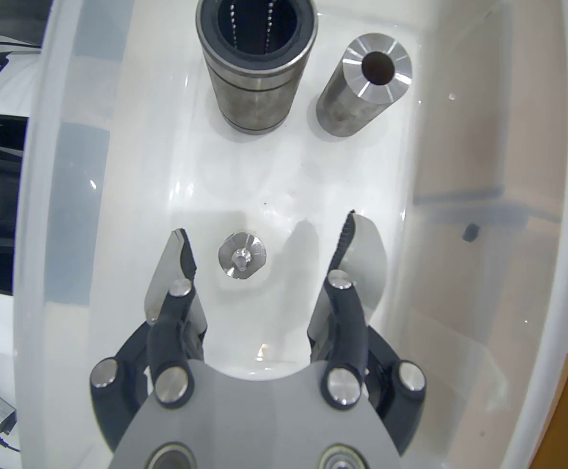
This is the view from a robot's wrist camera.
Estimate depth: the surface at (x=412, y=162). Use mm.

Maybe 175 mm.

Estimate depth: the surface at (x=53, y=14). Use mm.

Maybe 56 mm.

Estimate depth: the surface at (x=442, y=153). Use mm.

Maybe 151 mm.

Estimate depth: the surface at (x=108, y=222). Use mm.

Maybe 152 mm.

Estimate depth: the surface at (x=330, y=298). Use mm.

Maybe 83 mm.

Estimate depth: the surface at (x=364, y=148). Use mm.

Maybe 172 mm.

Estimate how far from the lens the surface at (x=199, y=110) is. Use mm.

154 mm or so.

